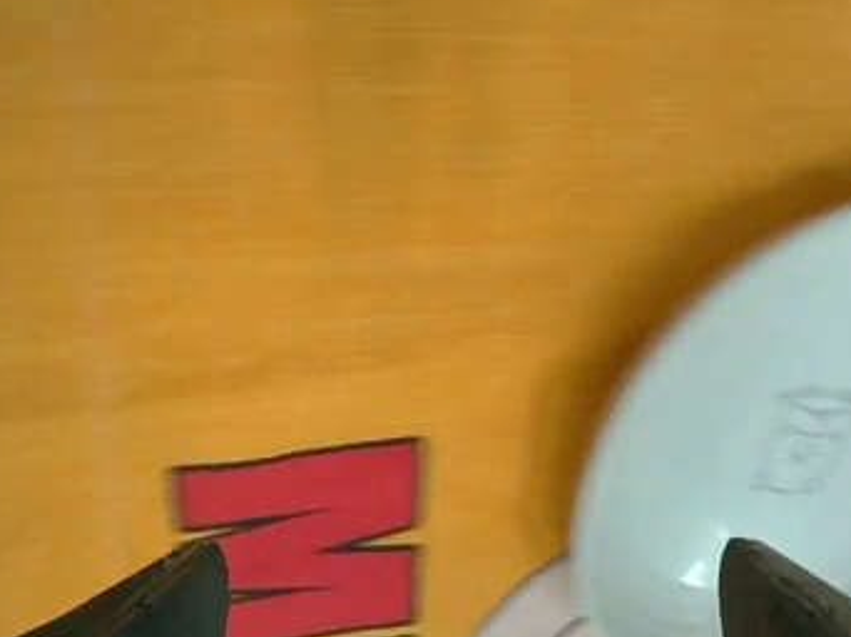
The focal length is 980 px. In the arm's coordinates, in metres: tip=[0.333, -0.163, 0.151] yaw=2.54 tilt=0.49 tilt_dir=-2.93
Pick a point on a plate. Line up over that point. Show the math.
Plate: at (849, 426)
Going straight down, the gripper lands at: (305, 285)
Error right in the image ≈ 0.187 m
Error up in the image ≈ -0.079 m
Image right, in the arm's axes = (cos(yaw), sin(yaw)) = (cos(2.54), sin(2.54)) = (-0.824, 0.566)
Image up, in the arm's axes = (-sin(yaw), cos(yaw)) = (-0.566, -0.824)
Move = error right · image right + error up · image up = 0.187 · (-0.824, 0.566) + (-0.079) · (-0.566, -0.824) = (-0.109, 0.171) m
Target = tip + move = (0.333, -0.163) + (-0.109, 0.171) = (0.224, 0.008) m
Distance to move = √((-0.109)² + 0.171²) = 0.203 m
Lined up before the move (within 0.02 m)? 0.203 ≥ 0.02, so no
